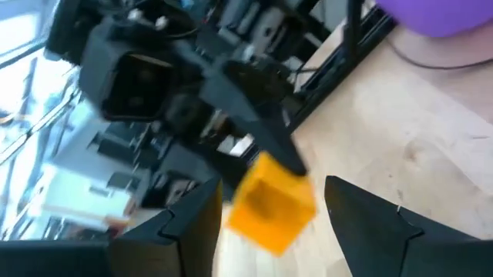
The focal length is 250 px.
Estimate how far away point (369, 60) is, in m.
0.430
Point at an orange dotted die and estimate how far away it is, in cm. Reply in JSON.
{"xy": [274, 208], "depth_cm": 11.6}
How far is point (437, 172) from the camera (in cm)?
25.7
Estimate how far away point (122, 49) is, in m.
0.140
